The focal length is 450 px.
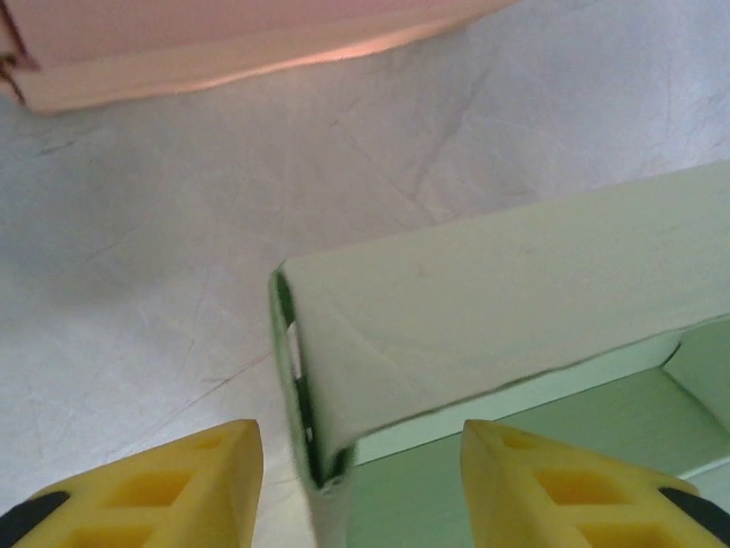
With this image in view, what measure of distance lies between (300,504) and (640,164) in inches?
9.74

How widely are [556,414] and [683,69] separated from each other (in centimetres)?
22.8

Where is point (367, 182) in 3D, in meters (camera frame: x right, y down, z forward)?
(0.003, -0.033, 0.159)

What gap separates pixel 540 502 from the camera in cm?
6.0

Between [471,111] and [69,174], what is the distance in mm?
142

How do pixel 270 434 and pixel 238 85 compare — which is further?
pixel 270 434

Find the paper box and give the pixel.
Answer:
(502,297)

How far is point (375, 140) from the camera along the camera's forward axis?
158mm

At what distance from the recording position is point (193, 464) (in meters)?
0.07

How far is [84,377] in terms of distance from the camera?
12.2 centimetres

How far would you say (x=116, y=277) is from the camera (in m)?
0.12

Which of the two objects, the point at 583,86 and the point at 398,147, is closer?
the point at 398,147

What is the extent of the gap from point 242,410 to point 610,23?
0.24m

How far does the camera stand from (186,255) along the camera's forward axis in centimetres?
13.1

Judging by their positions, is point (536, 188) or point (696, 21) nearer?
point (536, 188)

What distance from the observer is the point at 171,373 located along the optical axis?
0.439ft

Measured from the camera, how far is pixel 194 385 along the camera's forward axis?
13.8 cm

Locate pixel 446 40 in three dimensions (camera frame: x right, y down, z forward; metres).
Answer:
(0.033, -0.088, 0.167)
